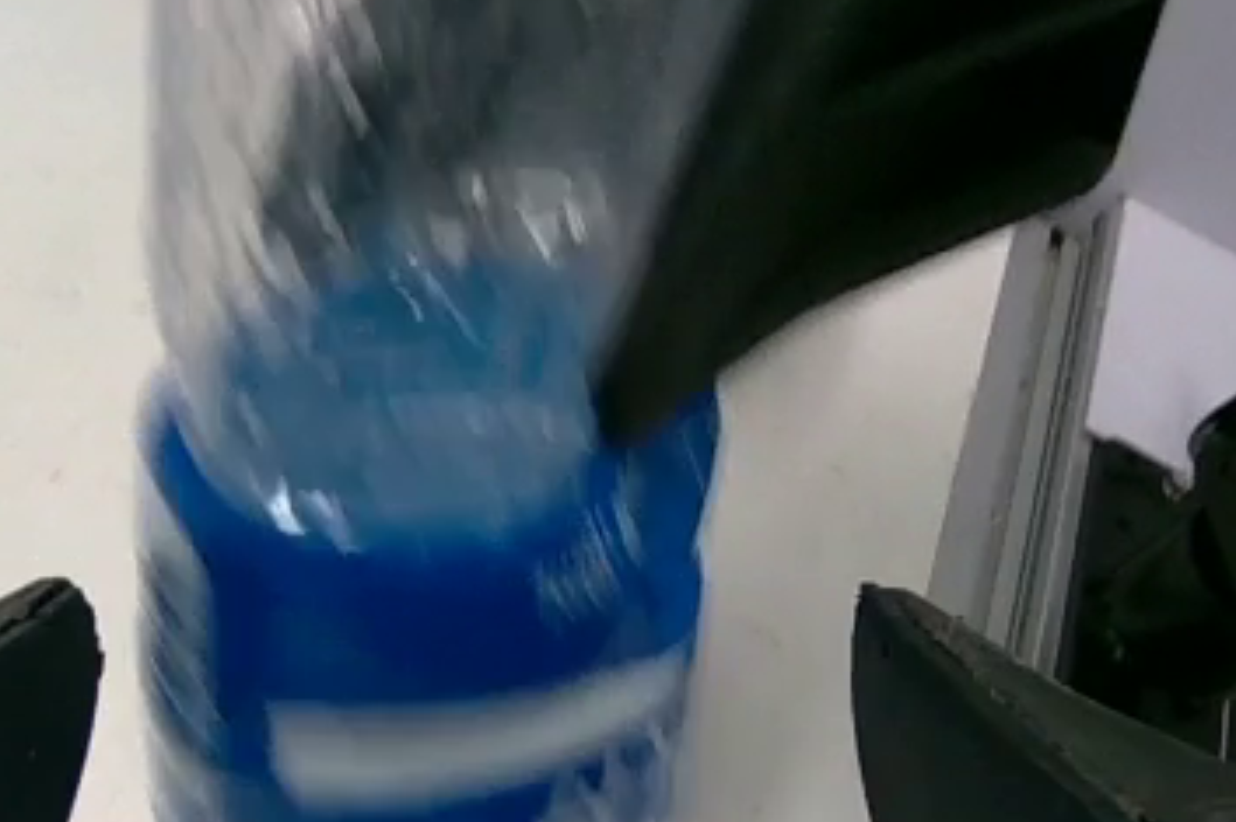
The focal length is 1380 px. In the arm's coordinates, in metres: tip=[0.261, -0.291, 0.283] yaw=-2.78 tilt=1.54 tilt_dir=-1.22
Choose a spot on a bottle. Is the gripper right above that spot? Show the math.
Bottle: pixel (421, 659)
Where the gripper would land: (466, 615)
Error right in the image: about -0.010 m
Error up in the image: about -0.017 m
Image right, in the arm's axes = (cos(yaw), sin(yaw)) = (cos(-2.78), sin(-2.78)) = (-0.935, -0.354)
Image up, in the arm's axes = (-sin(yaw), cos(yaw)) = (0.354, -0.935)
Move = error right * image right + error up * image up = -0.010 * (-0.935, -0.354) + (-0.017) * (0.354, -0.935) = (0.003, 0.019) m
Target = tip + move = (0.261, -0.291) + (0.003, 0.019) = (0.264, -0.272) m
Length of the move = sqrt(0.003^2 + 0.019^2) = 0.019 m
Lined up (within 0.02 m)? 0.019 < 0.02, so yes
